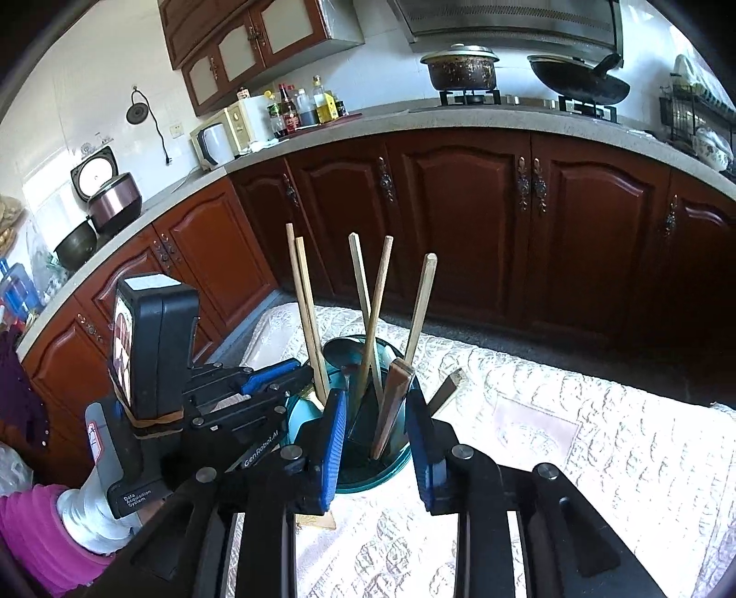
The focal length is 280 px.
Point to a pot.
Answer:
[460, 69]

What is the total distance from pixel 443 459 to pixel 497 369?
235 mm

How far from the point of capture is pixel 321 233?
1047 millimetres

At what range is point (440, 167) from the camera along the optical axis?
2.151 ft

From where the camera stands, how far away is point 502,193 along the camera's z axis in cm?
62.3

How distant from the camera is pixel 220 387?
0.596 ft

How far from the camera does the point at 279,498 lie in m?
0.06

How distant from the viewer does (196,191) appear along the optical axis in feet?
3.01

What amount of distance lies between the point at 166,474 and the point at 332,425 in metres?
0.09

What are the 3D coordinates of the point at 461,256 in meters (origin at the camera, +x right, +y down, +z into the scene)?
(0.284, -0.221, 0.836)

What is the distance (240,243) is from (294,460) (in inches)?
52.47

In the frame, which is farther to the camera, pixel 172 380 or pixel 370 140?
pixel 370 140

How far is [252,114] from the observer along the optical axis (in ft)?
3.22

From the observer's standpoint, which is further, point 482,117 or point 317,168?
point 317,168

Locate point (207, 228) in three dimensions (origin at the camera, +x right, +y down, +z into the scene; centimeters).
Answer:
(-69.8, -42.3, 101.8)

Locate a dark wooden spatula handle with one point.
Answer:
(396, 405)

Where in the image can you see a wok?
(580, 83)

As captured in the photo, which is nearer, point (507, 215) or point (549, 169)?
point (549, 169)

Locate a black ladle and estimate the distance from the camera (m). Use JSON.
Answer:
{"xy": [345, 352], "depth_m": 0.230}

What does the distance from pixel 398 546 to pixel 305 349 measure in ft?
0.90

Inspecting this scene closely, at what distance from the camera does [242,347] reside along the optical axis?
128.2 cm
